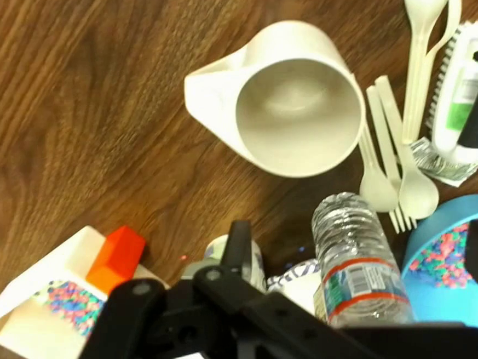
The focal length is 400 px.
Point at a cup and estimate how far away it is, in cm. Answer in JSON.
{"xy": [274, 97], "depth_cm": 33.6}
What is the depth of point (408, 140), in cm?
35.6
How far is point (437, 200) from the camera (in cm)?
39.4
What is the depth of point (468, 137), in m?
0.302
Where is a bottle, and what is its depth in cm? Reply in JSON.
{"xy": [367, 301], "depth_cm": 26.6}
